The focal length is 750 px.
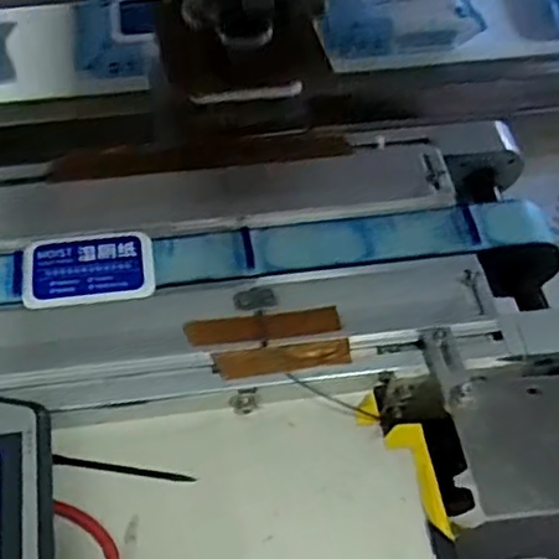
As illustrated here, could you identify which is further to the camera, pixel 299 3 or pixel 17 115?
pixel 17 115

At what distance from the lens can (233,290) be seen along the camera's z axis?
623 mm

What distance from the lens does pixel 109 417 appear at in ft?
1.894

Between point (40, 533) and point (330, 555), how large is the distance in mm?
215

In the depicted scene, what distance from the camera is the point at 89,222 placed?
669 mm

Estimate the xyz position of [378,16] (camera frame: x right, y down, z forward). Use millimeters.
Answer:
(107, -287, 840)

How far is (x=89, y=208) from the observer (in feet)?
2.241

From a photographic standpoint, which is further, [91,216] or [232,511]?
[91,216]

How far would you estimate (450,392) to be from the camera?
57.5 centimetres

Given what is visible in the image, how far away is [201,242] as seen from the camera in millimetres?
656

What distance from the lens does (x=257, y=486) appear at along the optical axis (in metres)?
0.574

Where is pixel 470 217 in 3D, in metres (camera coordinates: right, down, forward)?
(0.167, -0.054, 0.678)

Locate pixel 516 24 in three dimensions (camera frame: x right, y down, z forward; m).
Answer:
(0.274, -0.297, 0.908)

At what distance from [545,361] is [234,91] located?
371 mm

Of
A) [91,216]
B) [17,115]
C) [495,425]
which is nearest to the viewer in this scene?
[495,425]

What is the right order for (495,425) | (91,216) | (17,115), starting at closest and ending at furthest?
(495,425) < (91,216) < (17,115)

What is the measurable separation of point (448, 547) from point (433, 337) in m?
0.160

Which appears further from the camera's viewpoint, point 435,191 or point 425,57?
point 425,57

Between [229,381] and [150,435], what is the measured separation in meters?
0.076

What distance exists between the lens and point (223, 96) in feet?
2.346

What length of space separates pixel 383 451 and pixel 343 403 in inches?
1.91

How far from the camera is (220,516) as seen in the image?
1.858 feet

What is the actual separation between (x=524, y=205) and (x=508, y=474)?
269 millimetres
